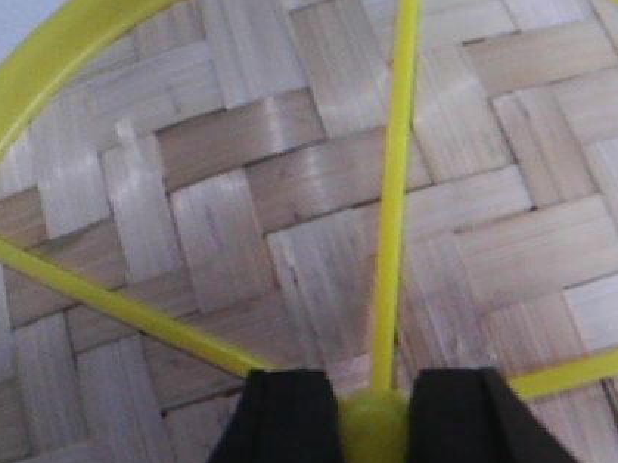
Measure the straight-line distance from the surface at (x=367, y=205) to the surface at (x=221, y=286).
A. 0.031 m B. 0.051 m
A. 0.031 m
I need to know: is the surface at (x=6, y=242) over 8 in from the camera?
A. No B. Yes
A. No
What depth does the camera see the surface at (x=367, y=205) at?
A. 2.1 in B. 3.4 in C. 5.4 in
C. 5.4 in
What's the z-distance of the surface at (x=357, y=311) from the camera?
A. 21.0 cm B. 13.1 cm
B. 13.1 cm
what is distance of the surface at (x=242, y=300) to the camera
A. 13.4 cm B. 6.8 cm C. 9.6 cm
A. 13.4 cm
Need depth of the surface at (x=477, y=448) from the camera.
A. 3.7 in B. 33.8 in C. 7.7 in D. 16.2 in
A. 3.7 in
